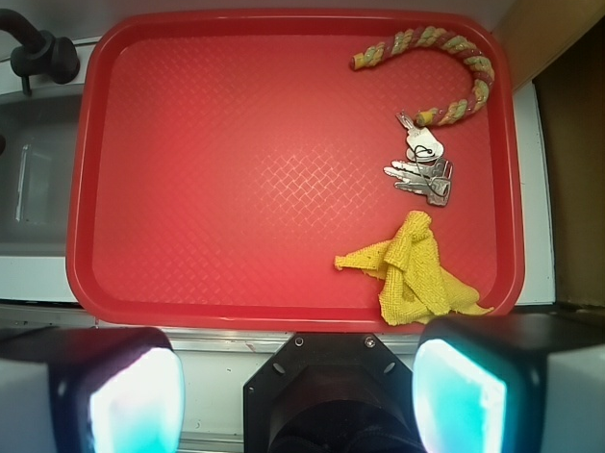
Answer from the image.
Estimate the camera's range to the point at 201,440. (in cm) 27.2 centimetres.
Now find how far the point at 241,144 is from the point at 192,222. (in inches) 3.3 inches.
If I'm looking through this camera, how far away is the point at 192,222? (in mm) 284 millimetres.
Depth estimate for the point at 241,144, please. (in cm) 29.2 centimetres.
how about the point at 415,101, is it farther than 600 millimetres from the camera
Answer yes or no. No.
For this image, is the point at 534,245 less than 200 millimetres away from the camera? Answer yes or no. No.
